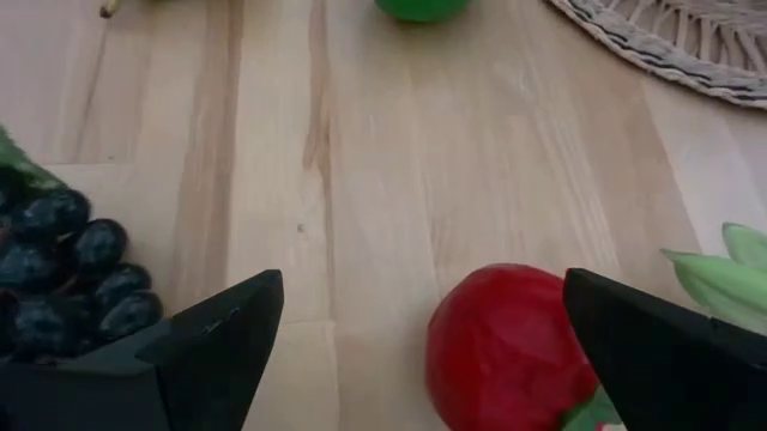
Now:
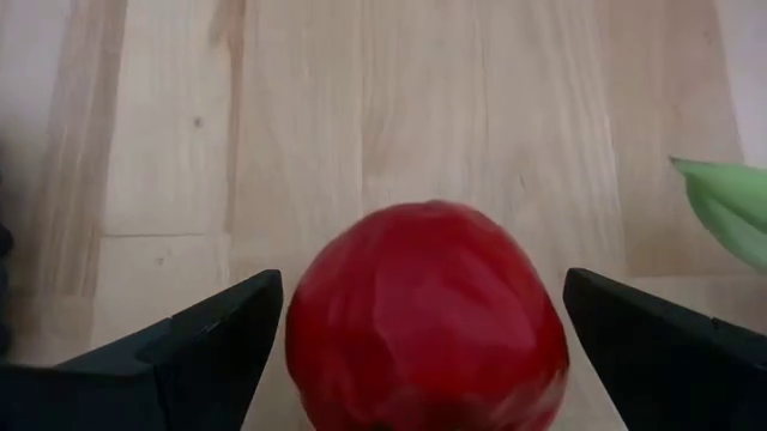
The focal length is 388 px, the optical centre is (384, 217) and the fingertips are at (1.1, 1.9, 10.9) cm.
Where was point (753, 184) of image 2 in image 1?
[719, 268]
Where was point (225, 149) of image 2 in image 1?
[324, 249]
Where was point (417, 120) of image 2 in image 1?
[470, 224]
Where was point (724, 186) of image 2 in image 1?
[703, 270]
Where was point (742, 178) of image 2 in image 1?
[713, 265]
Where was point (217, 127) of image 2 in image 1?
[316, 231]
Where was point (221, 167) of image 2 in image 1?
[322, 263]
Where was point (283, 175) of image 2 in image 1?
[373, 269]
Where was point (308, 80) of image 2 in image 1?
[385, 194]
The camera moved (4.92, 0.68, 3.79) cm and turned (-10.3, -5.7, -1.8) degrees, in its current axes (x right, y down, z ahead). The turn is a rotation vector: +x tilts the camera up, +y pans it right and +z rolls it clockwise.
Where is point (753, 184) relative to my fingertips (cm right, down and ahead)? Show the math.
In image 1: (719, 268)
Lens distortion: small, but the point shifts too little to triangulate reliably
Estimated depth ≈ 9.7 cm
Right of the camera = (x - centre x) × depth / focal length = (753 - 384) × 9.7 / 388 = 9.2 cm
Down from the camera = (y - centre y) × depth / focal length = (184 - 217) × 9.7 / 388 = -0.8 cm
From the fingertips = (right, down, depth) - fingertips = (9.2, -0.8, 9.7) - (1.1, 1.9, 10.9) = (8.1, -2.7, -1.2) cm
Between the fingers? no
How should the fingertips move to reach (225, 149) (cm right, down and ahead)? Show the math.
In image 1: (324, 249)
Lens distortion: small
With the camera's turn undone = (324, 249) rotated by (10.3, 5.7, 1.8) degrees = (363, 178)
Disparity in x = 363 - 225 = 138 px
Pixels from centre = 363 - 384 = -21 px
Depth = (focal length × move right - pixels from centre × move ahead) / disparity = (388 × 4.92 - (-21) × 3.79) / 138 = (1908.96 - (-79.59)) / 138 = 1988.55 / 138 = 14.4 cm
Right of the camera = (x - centre x) × depth / focal length = (225 - 384) × 14.4 / 388 = -5.9 cm
Down from the camera = (y - centre y) × depth / focal length = (149 - 217) × 14.4 / 388 = -2.5 cm
From the fingertips = (right, down, depth) - fingertips = (-5.9, -2.5, 14.4) - (1.1, 1.9, 10.9) = (-7.0, -4.4, 3.5) cm
Between the fingers? no
